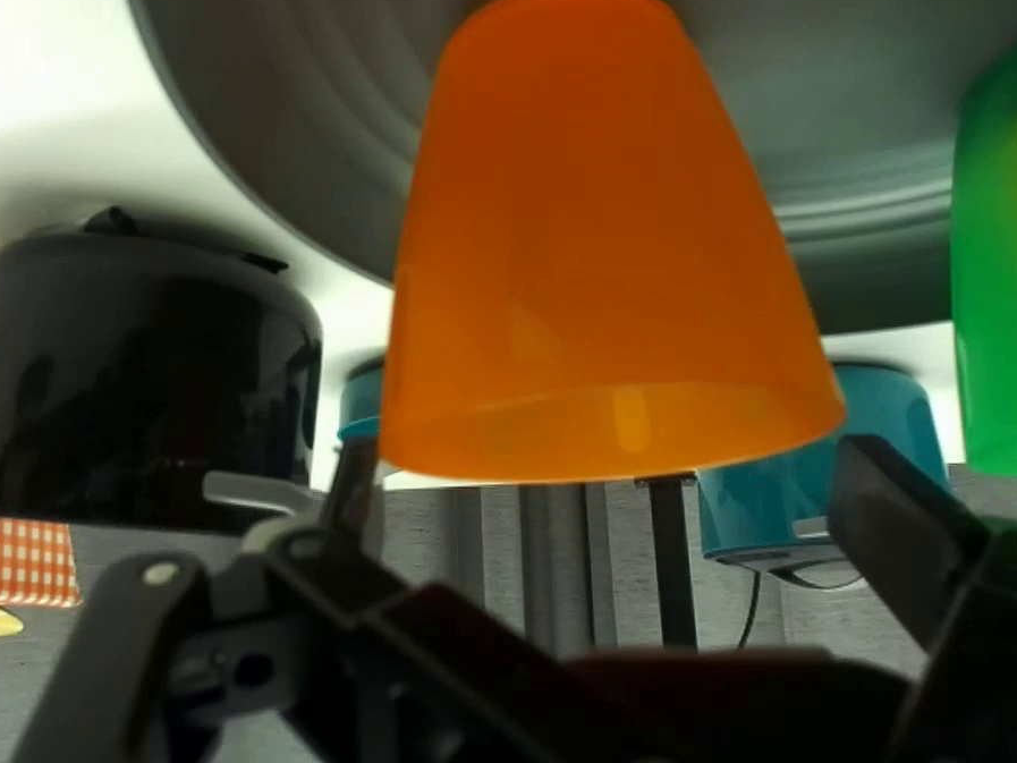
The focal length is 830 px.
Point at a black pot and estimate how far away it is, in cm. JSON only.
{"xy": [135, 375], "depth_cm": 22.1}
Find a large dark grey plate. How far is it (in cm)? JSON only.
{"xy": [845, 33], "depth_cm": 16.6}
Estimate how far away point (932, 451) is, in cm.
37.7
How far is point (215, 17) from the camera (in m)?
0.13
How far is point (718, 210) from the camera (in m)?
0.12
